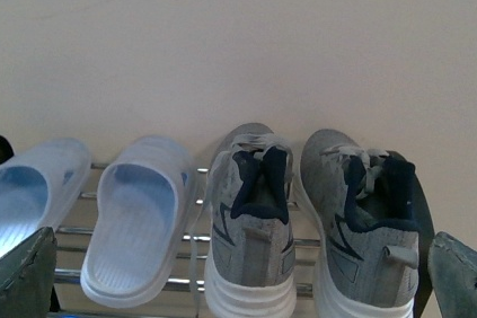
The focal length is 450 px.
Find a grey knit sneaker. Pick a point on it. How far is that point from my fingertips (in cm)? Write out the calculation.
Where the fingertips would meet: pixel (242, 243), depth ≈ 10.0 cm
Grey knit sneaker: pixel (358, 188), depth ≈ 38.7 cm
Forward = object depth − fingertip depth = 38.7 − 10.0 = 28.7 cm
Right of the fingertips ≈ 12.3 cm
Down from the fingertips ≈ 1.7 cm
Straight-line distance = √(forward² + right² + down²) = √(28.7² + 12.3² + 1.7²) = 31.3 cm
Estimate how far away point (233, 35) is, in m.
0.51
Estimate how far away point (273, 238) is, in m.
0.37
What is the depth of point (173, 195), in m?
0.50
